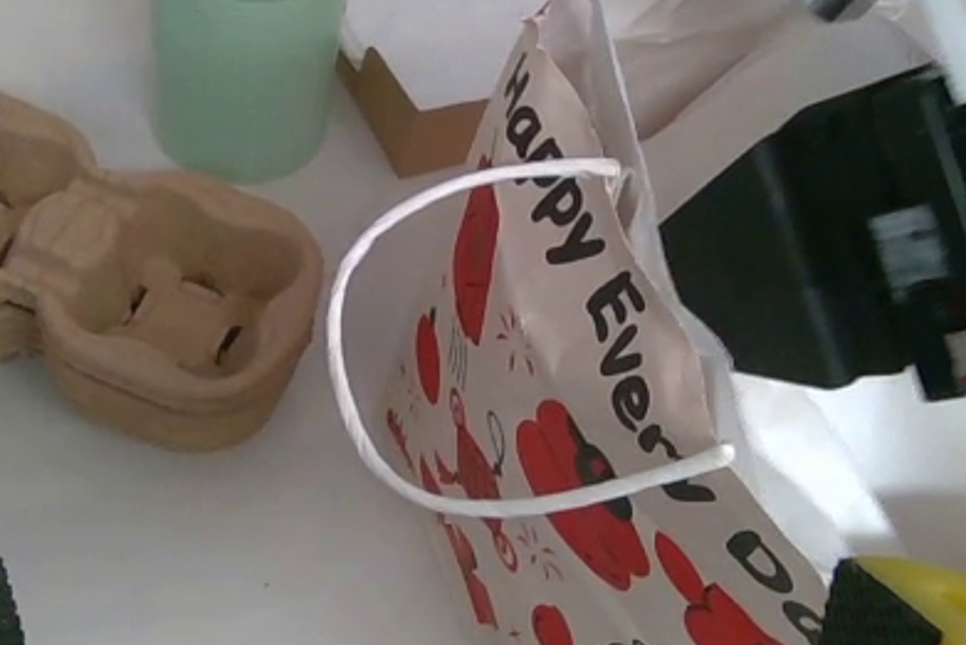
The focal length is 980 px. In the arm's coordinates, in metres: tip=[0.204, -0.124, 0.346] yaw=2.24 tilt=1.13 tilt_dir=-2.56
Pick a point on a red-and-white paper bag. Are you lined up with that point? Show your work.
Red-and-white paper bag: pixel (648, 594)
Spot straight below the gripper: below the image
Gap right in the image ≈ 0.094 m
Gap up in the image ≈ 0.059 m
Image right, in the arm's axes = (cos(yaw), sin(yaw)) = (cos(2.24), sin(2.24)) = (-0.620, 0.784)
Image up, in the arm's axes = (-sin(yaw), cos(yaw)) = (-0.784, -0.620)
Move = gap right × image right + gap up × image up = 0.094 × (-0.620, 0.784) + 0.059 × (-0.784, -0.620) = (-0.105, 0.037) m
Target = tip + move = (0.204, -0.124) + (-0.105, 0.037) = (0.099, -0.087) m
Distance to move = √((-0.105)² + 0.037²) = 0.111 m
Lined up (within 0.02 m)? 0.111 ≥ 0.02, so no
